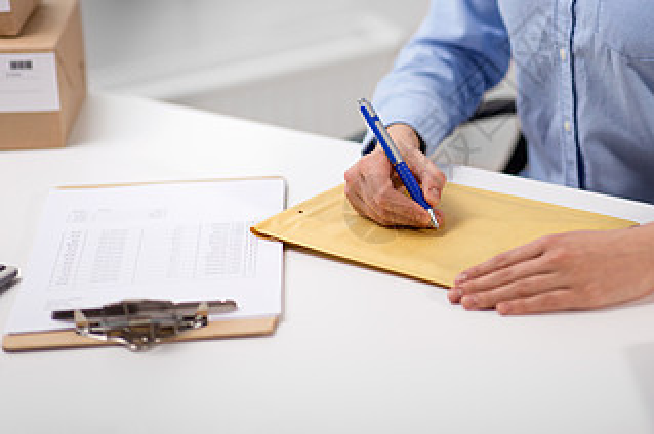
At what distance from the camera does the blue ballpoint pen at pixel (x=394, y=158) appear? Reply in plain English.
That's 1.26m.
Let me check the distance from the manila envelope at pixel (x=425, y=246) to the blue ballpoint pen at pixel (x=394, y=158). Reply in plain English.
Close to 0.08m.
Find the distance between the manila envelope and the camera. Reply in plain English.
Approximately 1.22m.
Compute the depth of the spot at pixel (x=462, y=213) in camera coordinates. Reply in plain English.
It's 1.27m away.
How far away does the spot at pixel (x=581, y=136) sit from the point where this was shot? Reply in plain English.
Approximately 1.44m.
What is the depth value of the spot at pixel (x=15, y=346)? Reply in plain English.
Maybe 1.12m.
How long would a straight line from the spot at pixel (x=238, y=220) to the spot at pixel (x=462, y=213) be? Reply in plain English.
It comes to 0.17m.
